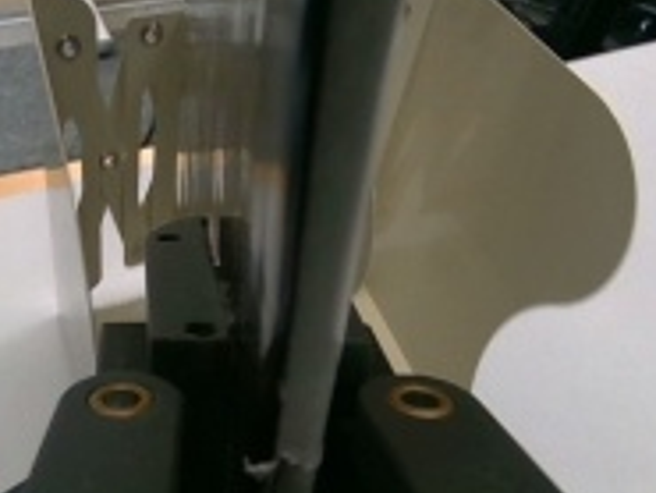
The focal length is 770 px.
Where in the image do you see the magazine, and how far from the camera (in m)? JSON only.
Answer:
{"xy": [331, 136], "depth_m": 0.054}

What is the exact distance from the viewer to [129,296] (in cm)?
37.2

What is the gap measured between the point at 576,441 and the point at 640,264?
13.9cm

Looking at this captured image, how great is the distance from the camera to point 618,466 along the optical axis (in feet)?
1.223

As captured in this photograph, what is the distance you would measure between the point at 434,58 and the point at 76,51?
147 mm

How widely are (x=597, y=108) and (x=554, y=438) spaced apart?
17.8 cm

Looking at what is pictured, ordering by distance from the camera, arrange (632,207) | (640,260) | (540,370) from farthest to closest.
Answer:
(640,260) > (540,370) > (632,207)

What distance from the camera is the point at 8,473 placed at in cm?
30.6

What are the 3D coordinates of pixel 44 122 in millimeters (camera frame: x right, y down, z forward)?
(-560, -249, 1462)

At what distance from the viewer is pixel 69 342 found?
0.341 m

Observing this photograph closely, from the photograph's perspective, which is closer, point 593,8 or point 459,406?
point 459,406

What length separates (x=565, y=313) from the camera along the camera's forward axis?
436 millimetres

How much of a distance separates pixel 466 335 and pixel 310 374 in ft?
0.932

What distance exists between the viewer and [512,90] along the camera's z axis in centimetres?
29.3

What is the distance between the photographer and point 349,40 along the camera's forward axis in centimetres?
5.1

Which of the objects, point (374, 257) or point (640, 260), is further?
point (640, 260)

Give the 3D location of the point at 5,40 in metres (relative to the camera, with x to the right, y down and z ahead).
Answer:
(-0.714, -0.462, 1.631)

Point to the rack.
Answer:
[136,136]

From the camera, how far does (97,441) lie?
68mm
